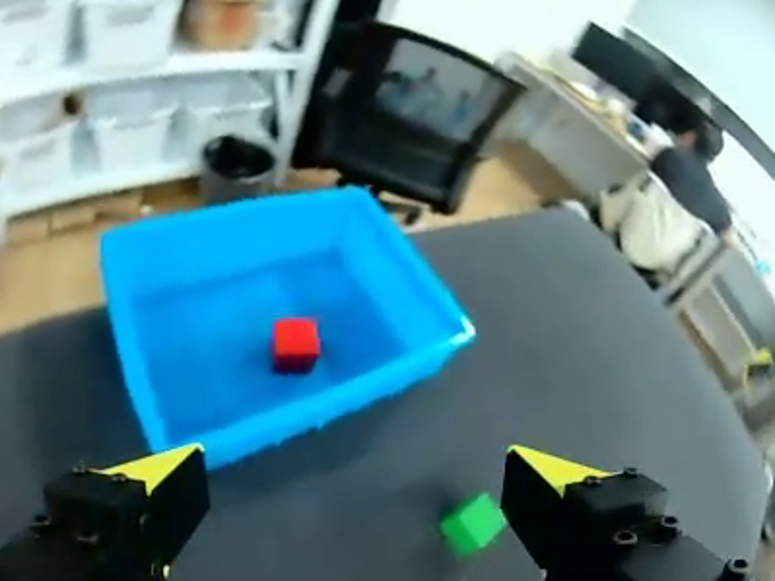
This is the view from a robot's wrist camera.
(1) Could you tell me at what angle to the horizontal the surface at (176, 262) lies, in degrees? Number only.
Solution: 86
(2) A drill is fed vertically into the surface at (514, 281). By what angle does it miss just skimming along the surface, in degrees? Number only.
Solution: 90
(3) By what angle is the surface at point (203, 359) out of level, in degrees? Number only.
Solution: 2
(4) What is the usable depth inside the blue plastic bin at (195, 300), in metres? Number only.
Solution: 0.070
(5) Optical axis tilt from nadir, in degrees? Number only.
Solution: 47
